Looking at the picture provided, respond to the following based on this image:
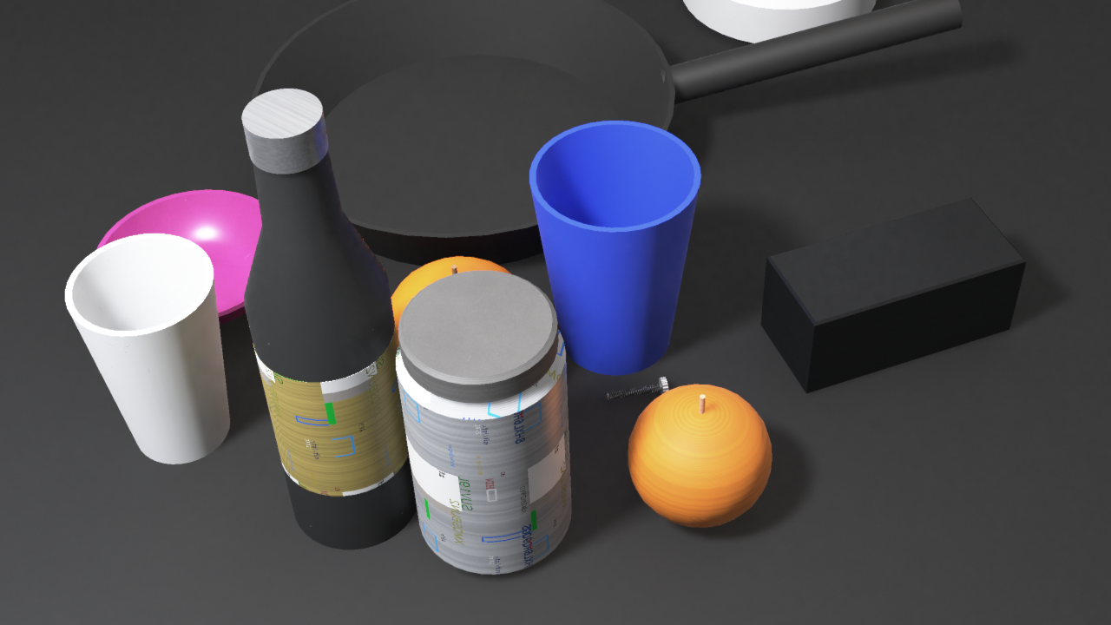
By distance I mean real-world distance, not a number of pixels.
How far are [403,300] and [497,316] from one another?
116mm

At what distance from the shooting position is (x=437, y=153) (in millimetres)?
931

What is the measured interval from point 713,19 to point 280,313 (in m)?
0.461

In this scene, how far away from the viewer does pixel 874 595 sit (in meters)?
0.711

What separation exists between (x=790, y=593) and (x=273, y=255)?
0.275 m

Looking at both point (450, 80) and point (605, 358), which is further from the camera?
point (450, 80)

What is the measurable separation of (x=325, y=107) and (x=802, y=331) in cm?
34.2

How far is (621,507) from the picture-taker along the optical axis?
750 millimetres

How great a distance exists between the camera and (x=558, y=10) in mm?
977

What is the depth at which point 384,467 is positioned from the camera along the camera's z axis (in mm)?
707

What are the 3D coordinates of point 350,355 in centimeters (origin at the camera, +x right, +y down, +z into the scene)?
(-8.4, 1.7, 65.0)

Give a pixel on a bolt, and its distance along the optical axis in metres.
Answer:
(640, 390), 0.793 metres

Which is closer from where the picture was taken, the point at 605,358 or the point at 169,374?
the point at 169,374

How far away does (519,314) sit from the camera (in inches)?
25.81

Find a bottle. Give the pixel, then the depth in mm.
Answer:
(324, 336), 638 mm

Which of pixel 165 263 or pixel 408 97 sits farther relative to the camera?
pixel 408 97

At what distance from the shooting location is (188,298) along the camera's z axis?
76.2 cm

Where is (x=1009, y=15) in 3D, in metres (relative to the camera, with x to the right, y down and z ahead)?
(0.289, -0.189, 1.016)

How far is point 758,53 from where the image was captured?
90.8cm
